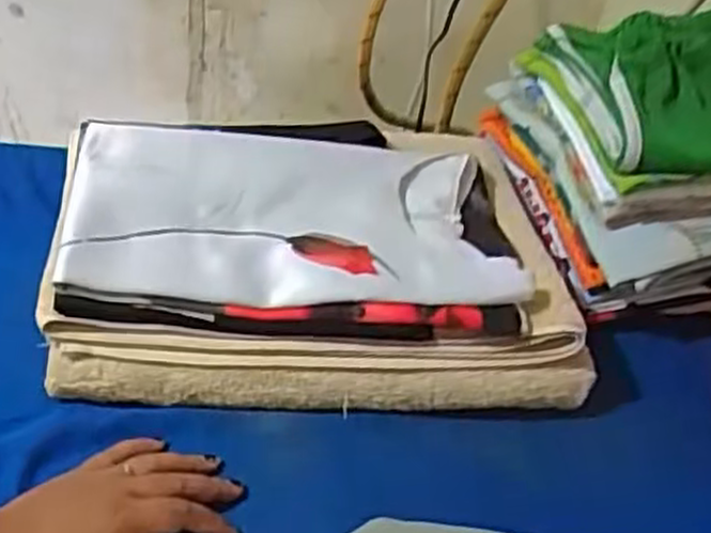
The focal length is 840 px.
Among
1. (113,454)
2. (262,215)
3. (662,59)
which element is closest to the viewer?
(113,454)

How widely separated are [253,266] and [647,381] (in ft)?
1.035

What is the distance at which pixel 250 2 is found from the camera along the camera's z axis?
1335mm

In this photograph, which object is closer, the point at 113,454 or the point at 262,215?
the point at 113,454

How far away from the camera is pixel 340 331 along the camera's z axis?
0.585 m

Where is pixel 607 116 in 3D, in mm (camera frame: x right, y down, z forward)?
(182, -112, 677)

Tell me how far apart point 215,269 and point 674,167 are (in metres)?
0.346

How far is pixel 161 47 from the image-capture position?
1.373 meters

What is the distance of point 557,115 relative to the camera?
736 mm

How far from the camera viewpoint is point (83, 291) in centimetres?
54.3

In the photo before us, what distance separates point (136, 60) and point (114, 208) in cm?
86.5

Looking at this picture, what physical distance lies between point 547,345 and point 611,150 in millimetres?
159

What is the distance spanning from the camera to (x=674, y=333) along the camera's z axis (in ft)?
2.455

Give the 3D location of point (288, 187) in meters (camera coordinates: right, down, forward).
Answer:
(-0.055, -0.062, 0.666)

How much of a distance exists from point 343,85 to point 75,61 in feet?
1.511

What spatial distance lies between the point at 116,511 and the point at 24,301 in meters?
0.211

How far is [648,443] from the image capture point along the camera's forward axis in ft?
2.128

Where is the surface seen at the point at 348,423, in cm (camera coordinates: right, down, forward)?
(-0.7, 11.1, 60.5)

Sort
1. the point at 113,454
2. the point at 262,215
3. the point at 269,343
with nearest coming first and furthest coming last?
1. the point at 113,454
2. the point at 269,343
3. the point at 262,215

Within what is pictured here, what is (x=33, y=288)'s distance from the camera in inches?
24.04

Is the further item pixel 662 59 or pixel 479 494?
pixel 662 59

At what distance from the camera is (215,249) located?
24.00 inches

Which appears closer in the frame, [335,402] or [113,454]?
[113,454]
